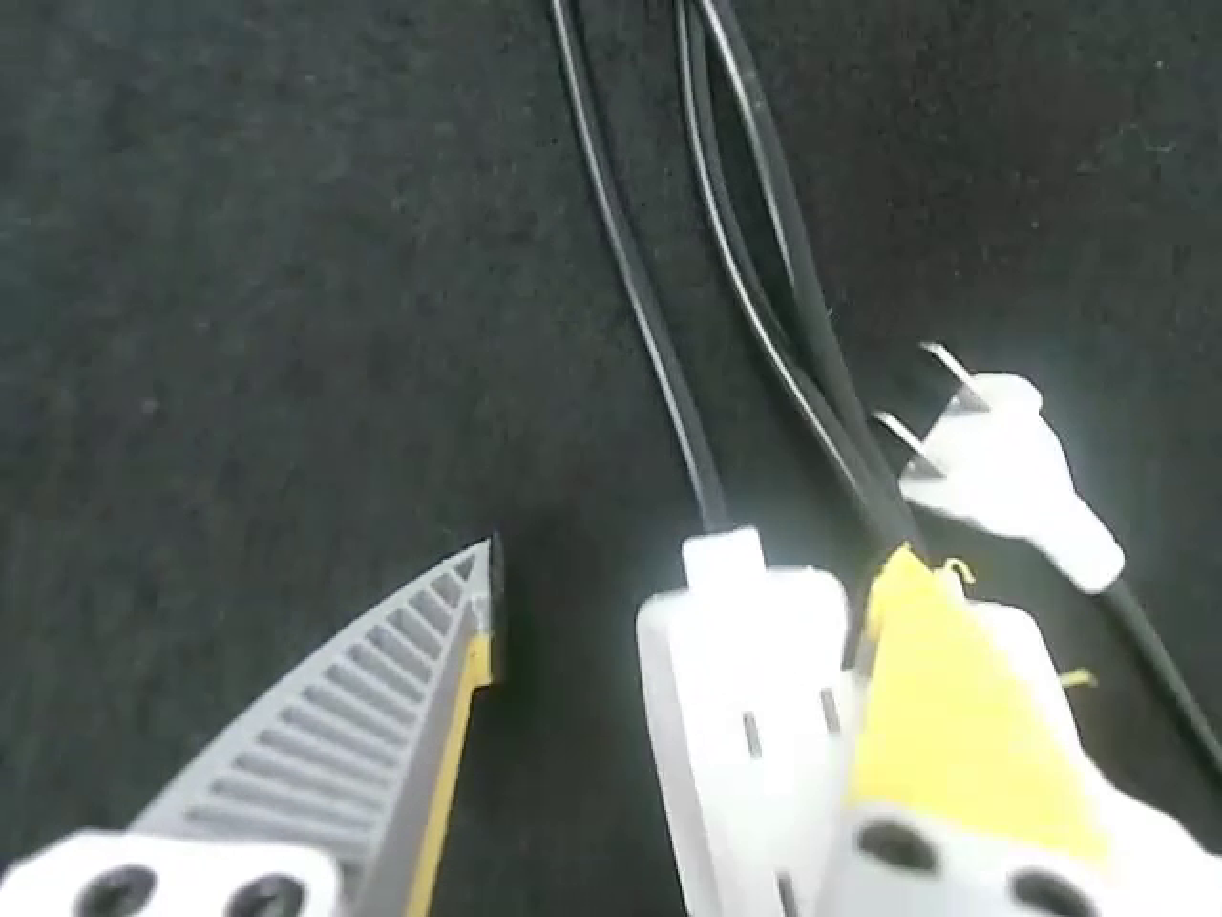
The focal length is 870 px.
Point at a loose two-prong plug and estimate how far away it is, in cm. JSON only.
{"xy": [997, 469], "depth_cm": 12.6}
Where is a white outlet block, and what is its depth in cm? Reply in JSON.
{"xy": [743, 709], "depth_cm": 10.3}
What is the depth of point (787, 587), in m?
0.11
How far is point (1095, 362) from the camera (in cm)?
13.4
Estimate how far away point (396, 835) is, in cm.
8.1
